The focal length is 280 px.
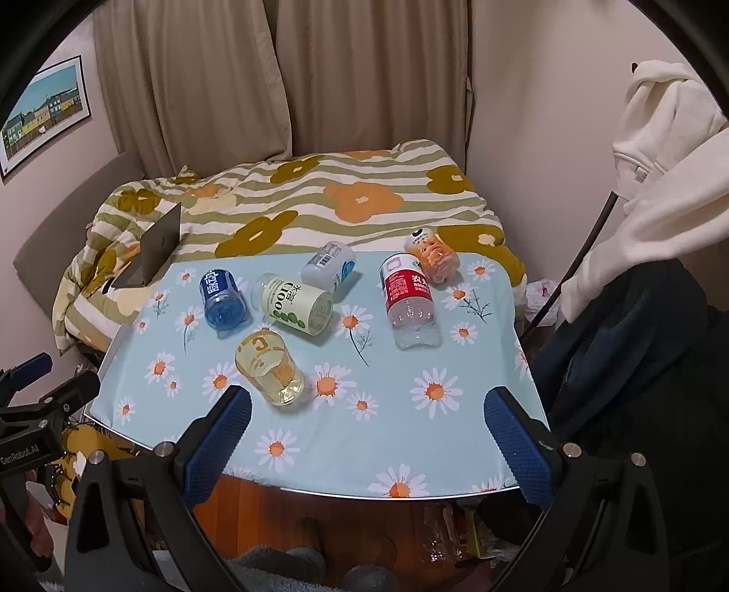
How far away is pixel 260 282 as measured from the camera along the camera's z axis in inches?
15.02

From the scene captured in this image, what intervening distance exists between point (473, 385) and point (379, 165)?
1.176 m

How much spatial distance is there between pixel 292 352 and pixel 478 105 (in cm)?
143.6

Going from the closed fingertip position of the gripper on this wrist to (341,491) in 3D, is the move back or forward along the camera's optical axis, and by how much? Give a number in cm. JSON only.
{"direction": "forward", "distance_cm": 12.5}

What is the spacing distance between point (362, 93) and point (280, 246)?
42.57 inches

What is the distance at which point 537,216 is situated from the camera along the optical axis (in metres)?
0.801

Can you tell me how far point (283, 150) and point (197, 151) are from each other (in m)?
0.638

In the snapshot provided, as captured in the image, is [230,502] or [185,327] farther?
[230,502]

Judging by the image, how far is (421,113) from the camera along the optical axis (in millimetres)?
1314

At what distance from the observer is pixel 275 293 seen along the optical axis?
367 mm

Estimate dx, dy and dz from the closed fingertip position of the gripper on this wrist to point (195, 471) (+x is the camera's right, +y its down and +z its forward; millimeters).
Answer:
(-52, 12, -67)

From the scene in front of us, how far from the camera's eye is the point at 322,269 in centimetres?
39.7

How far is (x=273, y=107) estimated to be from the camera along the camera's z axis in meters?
1.091

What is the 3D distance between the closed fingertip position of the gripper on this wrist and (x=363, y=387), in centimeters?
21.9

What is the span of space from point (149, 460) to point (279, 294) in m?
0.321

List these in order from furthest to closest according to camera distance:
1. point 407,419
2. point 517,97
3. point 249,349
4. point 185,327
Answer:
point 517,97 → point 185,327 → point 407,419 → point 249,349

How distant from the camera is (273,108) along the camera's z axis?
1.093 m

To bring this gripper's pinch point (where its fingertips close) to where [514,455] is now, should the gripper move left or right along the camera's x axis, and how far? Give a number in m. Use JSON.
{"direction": "right", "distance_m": 0.052}

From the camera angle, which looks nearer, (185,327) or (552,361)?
(552,361)

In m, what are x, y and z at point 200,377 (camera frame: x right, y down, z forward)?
(-0.243, 0.099, 0.353)

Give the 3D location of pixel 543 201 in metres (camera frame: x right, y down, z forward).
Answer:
(0.597, -0.366, 0.748)

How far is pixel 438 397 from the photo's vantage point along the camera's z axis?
32.3 centimetres

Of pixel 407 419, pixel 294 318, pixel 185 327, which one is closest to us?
pixel 407 419

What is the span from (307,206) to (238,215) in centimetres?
33.2

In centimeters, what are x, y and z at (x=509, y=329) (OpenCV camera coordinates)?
(19.4, 2.6, 34.3)

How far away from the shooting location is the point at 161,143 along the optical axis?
1.183 m
